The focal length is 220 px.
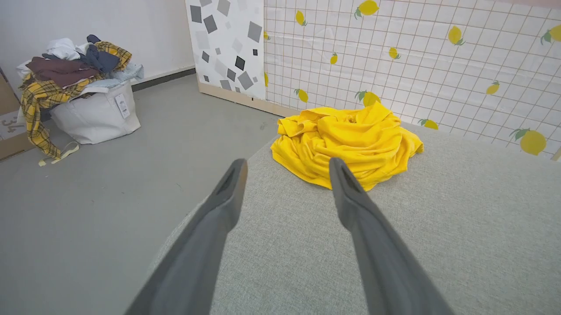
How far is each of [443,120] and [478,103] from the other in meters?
0.126

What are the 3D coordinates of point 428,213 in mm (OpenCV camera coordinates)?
(185, 79, 259)

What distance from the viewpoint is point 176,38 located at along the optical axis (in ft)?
5.471

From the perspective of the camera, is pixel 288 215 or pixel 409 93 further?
pixel 409 93

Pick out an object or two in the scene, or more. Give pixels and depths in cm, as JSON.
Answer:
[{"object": "grey floor", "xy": [109, 210], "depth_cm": 75.3}, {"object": "pale laundry bag", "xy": [94, 116], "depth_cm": 98.5}]

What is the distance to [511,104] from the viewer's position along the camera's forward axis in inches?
28.49

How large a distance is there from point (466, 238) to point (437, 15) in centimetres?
82.2

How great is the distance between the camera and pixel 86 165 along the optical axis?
3.113ft

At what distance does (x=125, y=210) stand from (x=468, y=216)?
937 mm

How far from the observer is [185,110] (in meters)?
1.378

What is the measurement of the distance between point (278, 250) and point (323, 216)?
0.070m

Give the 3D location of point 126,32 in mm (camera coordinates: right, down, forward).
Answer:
(-1012, -780, 1395)

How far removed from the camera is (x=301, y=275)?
0.687ft

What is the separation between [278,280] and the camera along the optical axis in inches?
8.17

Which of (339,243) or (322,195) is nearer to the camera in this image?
(339,243)

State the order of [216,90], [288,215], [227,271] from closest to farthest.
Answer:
1. [227,271]
2. [288,215]
3. [216,90]

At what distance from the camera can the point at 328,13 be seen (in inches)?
34.91

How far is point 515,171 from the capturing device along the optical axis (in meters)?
0.328
